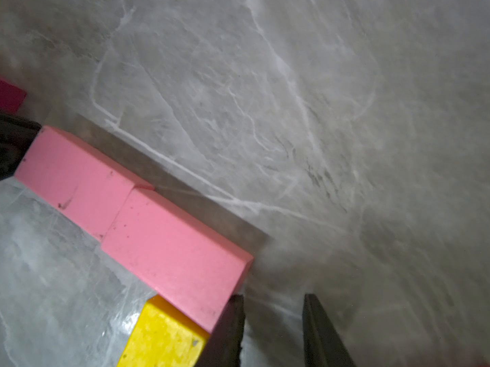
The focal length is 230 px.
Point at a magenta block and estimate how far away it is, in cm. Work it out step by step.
Location: (183, 259)
Edge pixels: (115, 218), (231, 294)
Apparent size = √((231 − 115)² + (294 − 218)²) = 139 px
Actual size ≈ 5.9 cm
Depth = focal length × actual size / apparent size = 230 × 5.9 / 139 = 9.8 cm
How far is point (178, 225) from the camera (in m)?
0.097
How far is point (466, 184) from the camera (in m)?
0.099
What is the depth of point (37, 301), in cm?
11.5
